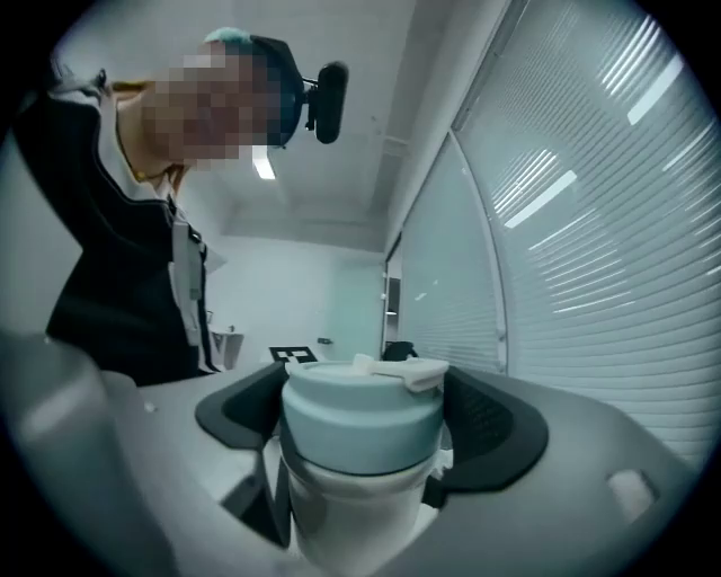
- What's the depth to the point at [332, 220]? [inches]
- I'd estimate 115.6 in.
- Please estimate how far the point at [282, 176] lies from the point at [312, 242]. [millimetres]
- I'd say 1232 mm.
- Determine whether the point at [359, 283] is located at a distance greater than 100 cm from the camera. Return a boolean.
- True
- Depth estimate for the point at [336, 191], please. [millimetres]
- Roughly 2755 mm.
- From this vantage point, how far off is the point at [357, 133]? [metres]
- The point at [357, 133] sits about 1.768 m away.
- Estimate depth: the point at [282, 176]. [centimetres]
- It's 236.6 cm away.
